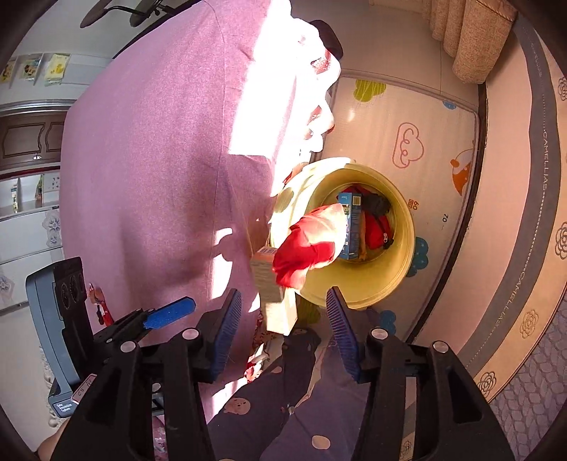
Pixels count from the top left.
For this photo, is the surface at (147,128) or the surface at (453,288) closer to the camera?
The surface at (147,128).
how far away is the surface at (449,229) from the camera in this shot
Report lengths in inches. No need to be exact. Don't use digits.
Nineteen inches.
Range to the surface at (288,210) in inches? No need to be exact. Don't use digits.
Eighteen inches.
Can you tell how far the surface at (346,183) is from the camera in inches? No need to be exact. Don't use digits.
Twenty-three inches.
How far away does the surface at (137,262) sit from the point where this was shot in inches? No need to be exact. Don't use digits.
Eleven inches.
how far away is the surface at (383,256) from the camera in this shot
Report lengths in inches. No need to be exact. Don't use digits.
Twenty-two inches.
